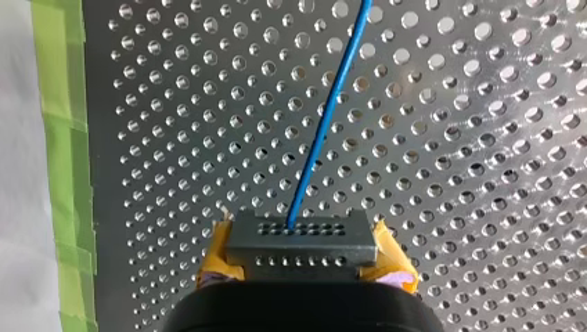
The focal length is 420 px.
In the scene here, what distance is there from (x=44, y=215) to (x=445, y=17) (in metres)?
0.363

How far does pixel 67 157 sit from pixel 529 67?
1.104 ft

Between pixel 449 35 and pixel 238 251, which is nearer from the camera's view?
pixel 238 251

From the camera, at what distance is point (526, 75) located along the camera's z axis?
0.767 ft

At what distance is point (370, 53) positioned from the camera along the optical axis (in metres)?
0.249

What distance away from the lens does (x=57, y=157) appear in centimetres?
34.3

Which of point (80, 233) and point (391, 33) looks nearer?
point (391, 33)

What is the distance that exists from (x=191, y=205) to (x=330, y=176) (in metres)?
0.116

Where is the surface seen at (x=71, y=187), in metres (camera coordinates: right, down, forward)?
(-0.189, 0.008, 0.354)

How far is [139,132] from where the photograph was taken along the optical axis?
313 millimetres

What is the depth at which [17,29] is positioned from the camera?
301 mm

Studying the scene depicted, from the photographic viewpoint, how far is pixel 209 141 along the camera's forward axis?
304 millimetres

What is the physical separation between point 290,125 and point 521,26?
144 mm

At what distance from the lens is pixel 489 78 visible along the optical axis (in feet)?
0.785

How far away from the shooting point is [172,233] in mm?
351

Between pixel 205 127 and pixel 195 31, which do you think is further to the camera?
pixel 205 127

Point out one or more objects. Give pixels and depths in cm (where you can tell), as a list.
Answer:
- table (172,139): 30.8 cm
- cable (326,116)
- connector (301,240)

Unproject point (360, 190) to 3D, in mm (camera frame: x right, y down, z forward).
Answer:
(46, 9, 290)
